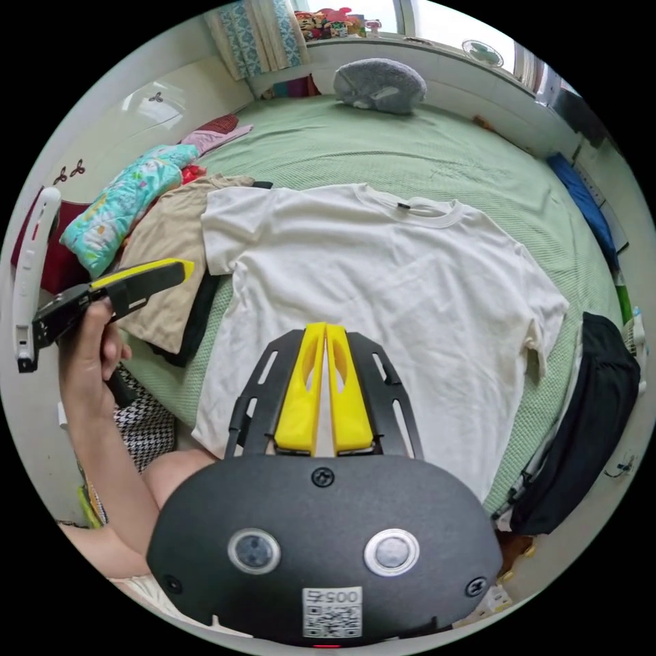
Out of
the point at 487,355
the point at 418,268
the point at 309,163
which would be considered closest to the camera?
the point at 487,355

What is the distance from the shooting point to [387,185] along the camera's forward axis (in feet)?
0.970

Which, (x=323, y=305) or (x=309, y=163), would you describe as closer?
(x=323, y=305)

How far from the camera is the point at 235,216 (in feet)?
0.851

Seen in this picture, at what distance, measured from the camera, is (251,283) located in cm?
27.6

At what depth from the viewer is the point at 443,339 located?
21.4 centimetres

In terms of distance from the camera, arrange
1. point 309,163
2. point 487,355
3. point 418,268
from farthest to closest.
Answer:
point 309,163
point 418,268
point 487,355

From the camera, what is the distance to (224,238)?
262 mm

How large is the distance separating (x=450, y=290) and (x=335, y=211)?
8.24 inches

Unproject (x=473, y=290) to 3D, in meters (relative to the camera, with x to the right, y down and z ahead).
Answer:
(0.195, -0.055, 0.213)

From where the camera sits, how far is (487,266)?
211mm

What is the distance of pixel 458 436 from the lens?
18.3 cm

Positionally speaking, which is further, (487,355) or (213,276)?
(213,276)

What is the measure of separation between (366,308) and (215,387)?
0.249 m

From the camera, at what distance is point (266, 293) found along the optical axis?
269mm

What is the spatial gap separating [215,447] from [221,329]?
188 millimetres

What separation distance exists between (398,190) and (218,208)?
0.327m

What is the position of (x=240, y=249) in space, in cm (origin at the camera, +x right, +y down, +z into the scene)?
(-14.7, -13.2, 27.5)

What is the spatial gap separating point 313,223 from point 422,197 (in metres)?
0.209

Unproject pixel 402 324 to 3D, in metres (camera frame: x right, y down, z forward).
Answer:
(0.091, -0.007, 0.229)

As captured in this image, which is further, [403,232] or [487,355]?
[403,232]

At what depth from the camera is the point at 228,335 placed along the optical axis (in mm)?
265

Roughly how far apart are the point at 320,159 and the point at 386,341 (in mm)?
436
